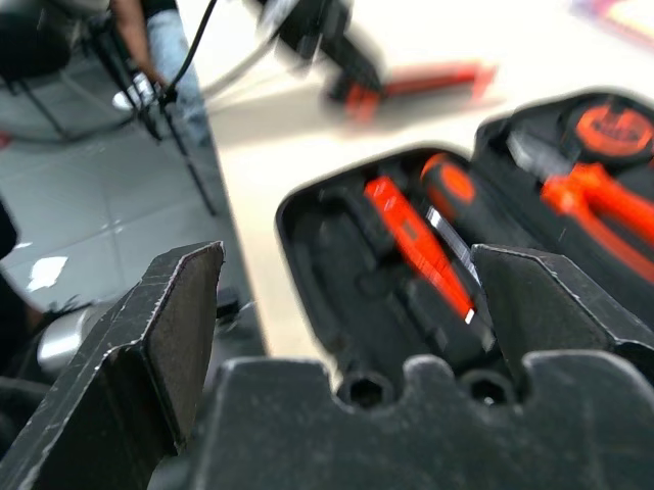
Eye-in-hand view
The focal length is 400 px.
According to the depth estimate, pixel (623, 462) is 1.6 inches from the camera.
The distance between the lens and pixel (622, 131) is 10.9 inches.
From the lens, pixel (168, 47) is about 41.6 inches away.
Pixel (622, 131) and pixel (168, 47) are 42.8 inches apart.
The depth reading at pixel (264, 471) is 1.6 inches.
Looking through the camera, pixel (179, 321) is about 2.7 inches away.
